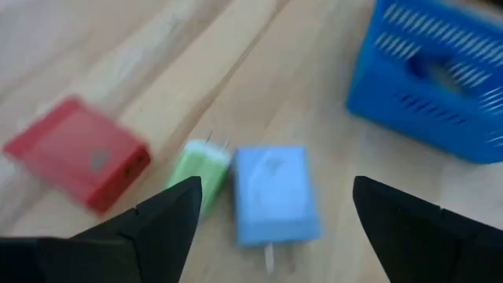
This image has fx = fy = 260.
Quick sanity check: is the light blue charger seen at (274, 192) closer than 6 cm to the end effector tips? Yep.
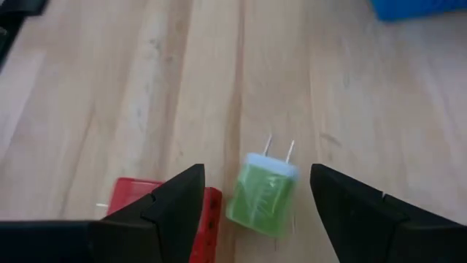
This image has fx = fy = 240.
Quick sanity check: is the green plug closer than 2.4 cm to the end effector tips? Yep.
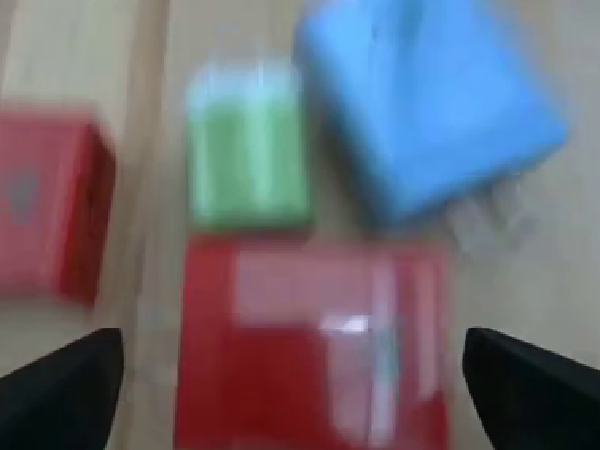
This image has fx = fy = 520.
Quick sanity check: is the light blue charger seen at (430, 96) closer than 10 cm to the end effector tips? Yep.
